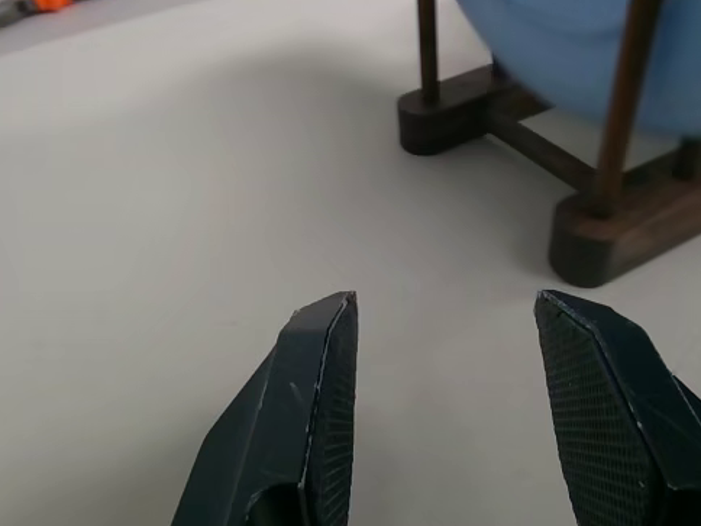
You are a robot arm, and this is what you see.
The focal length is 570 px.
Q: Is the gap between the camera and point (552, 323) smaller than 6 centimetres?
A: No.
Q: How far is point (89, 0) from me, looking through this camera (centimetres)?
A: 45.5 centimetres.
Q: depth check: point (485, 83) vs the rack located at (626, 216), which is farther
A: Point (485, 83).
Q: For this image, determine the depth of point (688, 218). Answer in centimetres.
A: 17.3 centimetres.
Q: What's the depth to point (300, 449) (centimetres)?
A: 6.3 centimetres.
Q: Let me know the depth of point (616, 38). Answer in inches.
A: 5.6 inches.
